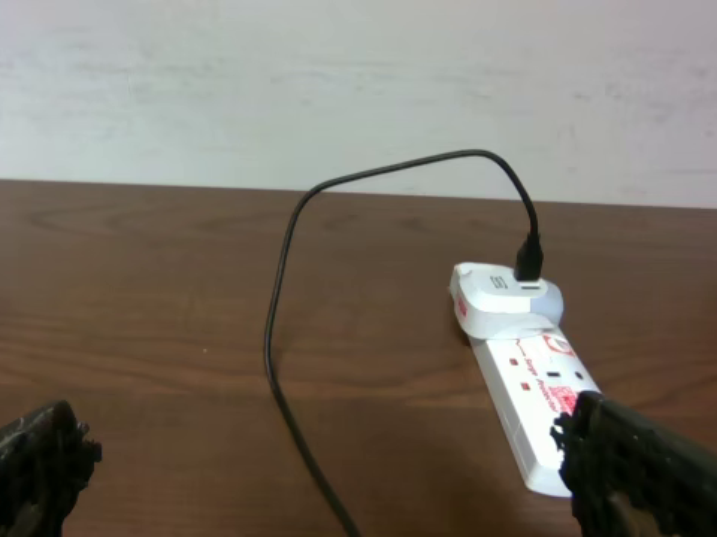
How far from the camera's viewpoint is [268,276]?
0.43 meters

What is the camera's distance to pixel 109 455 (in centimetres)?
26.7

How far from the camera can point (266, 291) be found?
0.42m

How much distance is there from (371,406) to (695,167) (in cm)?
55.5

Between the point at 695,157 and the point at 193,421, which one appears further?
the point at 695,157

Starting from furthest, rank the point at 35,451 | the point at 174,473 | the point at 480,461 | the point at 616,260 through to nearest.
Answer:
the point at 616,260, the point at 480,461, the point at 174,473, the point at 35,451

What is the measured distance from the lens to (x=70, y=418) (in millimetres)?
84

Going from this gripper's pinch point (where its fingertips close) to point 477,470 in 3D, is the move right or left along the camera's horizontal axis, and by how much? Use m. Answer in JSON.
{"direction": "right", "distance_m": 0.076}

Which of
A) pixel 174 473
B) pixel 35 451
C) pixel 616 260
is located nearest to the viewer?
pixel 35 451

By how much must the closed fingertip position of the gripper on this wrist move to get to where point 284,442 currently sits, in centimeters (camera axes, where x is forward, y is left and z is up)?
(19.1, 3.5, -6.9)

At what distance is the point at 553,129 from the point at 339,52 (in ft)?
0.88

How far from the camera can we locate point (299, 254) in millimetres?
472

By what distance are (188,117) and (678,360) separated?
20.73 inches

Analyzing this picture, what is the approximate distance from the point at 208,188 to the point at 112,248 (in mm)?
164

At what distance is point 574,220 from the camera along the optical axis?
576mm

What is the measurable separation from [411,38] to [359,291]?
293 mm

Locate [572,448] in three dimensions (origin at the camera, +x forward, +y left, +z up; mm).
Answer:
(94, -40, -34)

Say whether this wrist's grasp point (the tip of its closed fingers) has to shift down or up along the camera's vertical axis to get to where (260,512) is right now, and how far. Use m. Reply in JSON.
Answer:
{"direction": "down", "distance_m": 0.093}

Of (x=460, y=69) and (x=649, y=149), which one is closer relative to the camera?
(x=460, y=69)

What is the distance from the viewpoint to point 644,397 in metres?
0.34

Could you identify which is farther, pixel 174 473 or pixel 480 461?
pixel 480 461

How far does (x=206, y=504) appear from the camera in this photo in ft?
0.81

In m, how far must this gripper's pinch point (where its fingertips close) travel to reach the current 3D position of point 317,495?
0.19

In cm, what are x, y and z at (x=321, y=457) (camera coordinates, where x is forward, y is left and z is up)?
(28.0, 2.2, -10.9)

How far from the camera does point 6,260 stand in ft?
1.42

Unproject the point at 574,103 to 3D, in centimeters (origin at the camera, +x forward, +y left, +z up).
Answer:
(57.9, -24.7, 19.0)

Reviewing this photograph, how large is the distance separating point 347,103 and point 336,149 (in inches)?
2.17
